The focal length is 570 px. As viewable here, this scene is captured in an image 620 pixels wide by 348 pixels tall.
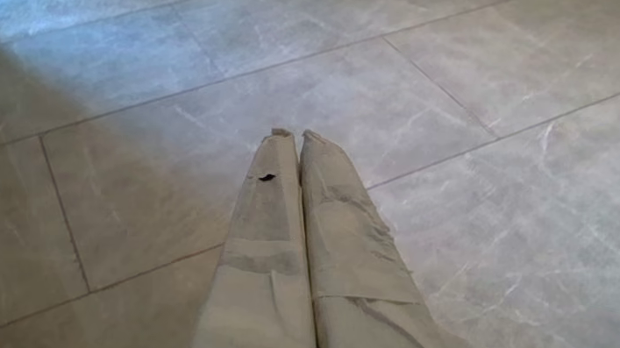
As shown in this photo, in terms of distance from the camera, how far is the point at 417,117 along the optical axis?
4.032 ft

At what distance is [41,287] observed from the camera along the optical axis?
86.2 centimetres

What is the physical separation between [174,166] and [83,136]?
21.3 centimetres

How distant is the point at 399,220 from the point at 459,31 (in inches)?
26.60

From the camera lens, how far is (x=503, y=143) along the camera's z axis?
1192 millimetres

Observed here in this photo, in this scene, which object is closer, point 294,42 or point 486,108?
point 486,108

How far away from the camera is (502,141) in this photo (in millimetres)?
1196

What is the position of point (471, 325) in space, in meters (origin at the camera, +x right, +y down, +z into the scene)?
(0.240, 0.229, 0.887)

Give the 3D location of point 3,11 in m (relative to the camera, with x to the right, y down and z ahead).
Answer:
(-0.818, -0.434, 1.438)

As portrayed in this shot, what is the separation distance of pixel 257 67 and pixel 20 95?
20.99 inches

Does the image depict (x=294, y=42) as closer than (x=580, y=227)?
No

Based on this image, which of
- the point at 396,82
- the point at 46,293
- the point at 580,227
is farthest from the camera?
the point at 396,82

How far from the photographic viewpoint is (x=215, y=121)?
1.169m

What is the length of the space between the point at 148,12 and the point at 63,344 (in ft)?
3.115

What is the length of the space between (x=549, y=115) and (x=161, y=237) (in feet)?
2.790

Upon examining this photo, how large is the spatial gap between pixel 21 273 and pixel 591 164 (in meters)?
1.067

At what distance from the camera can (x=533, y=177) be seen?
1.128 metres

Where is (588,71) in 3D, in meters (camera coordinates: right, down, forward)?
(0.639, -0.236, 1.402)

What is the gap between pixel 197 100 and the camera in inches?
47.78

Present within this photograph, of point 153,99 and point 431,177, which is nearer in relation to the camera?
point 431,177

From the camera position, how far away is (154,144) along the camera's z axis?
110.9cm

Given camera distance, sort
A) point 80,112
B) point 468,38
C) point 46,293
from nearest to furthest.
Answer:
point 46,293 < point 80,112 < point 468,38

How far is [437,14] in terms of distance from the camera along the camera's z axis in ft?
5.047
